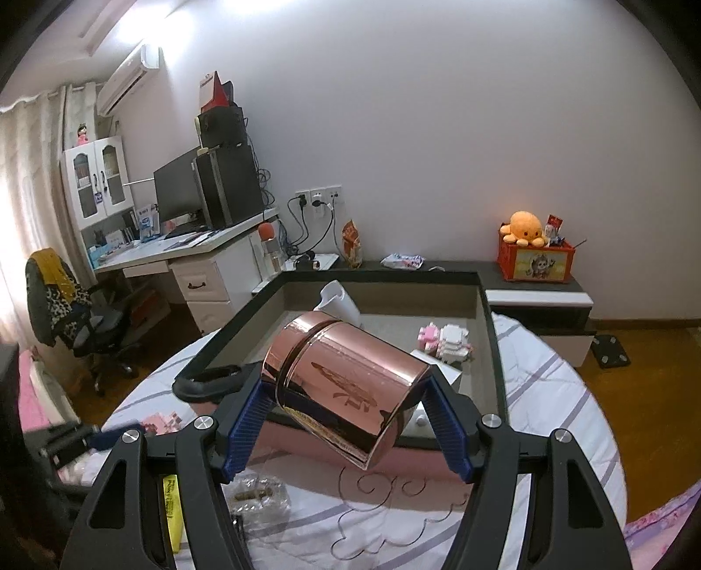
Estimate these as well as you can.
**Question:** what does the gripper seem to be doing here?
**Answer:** moving a shiny cylinder over a bin

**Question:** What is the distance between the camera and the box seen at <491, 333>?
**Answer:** It's roughly 8.4 inches from the lens.

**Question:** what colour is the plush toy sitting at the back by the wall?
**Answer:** the plush toy is orange.

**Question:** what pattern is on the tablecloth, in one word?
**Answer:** striped

